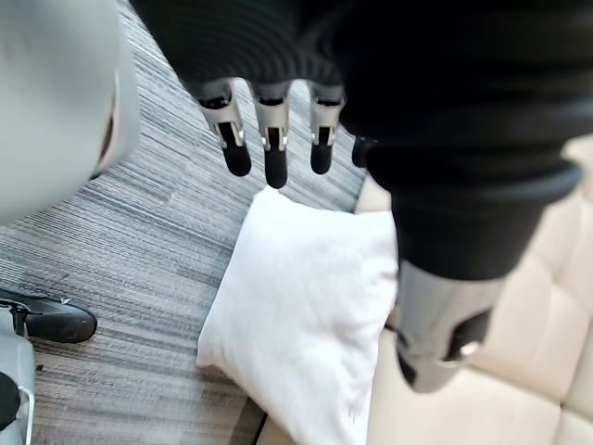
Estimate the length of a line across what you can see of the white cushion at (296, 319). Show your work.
True size ≈ 32.8 cm
Opposite edges: (276, 421), (318, 210)
Size in pixels = √((318 − 276)² + (421 − 210)²) = 215 px
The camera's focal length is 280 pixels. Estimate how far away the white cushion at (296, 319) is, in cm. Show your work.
Depth = focal length × true size ÷ size in pixels = 280 × 32.8 ÷ 215 = 42.7 cm
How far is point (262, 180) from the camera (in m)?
0.640
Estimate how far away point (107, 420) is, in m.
0.523
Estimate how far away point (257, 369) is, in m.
0.427
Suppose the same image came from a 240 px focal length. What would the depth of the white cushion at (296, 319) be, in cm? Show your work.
Depth = focal length × true size ÷ size in pixels = 240 × 32.8 ÷ 215 = 36.6 cm
